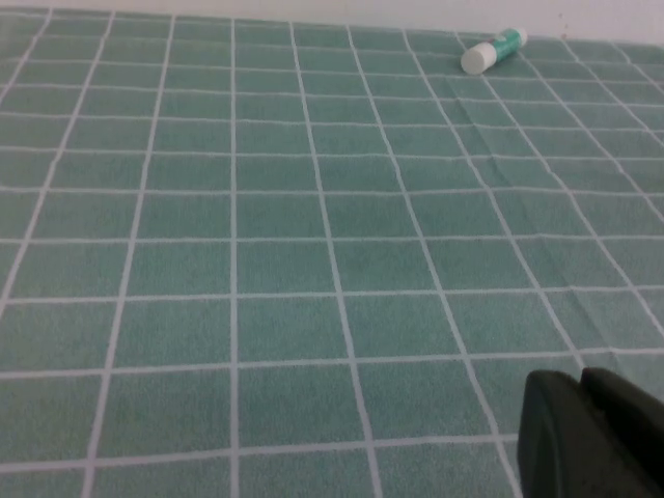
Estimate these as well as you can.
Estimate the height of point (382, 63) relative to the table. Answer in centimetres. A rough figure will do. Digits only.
0
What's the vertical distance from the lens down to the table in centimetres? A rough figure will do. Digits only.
19
